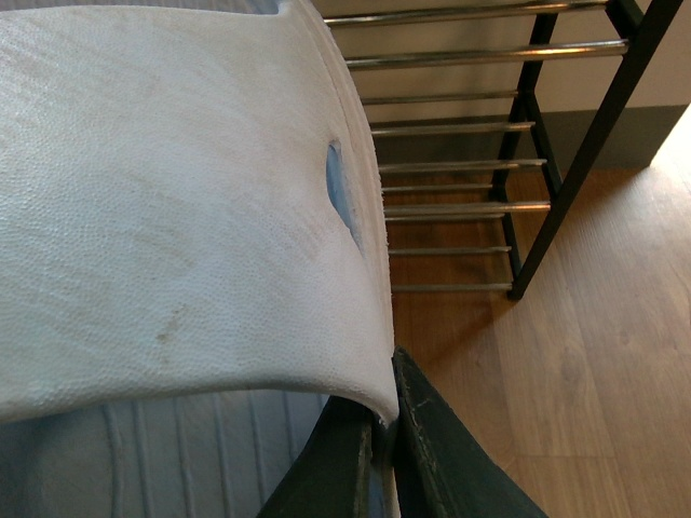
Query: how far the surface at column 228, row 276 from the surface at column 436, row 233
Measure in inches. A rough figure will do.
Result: 25
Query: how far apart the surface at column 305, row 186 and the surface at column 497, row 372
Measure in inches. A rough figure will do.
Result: 21
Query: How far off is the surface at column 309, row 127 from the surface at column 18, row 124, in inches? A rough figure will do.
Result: 2
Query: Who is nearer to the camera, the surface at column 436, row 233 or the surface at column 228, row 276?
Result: surface at column 228, row 276
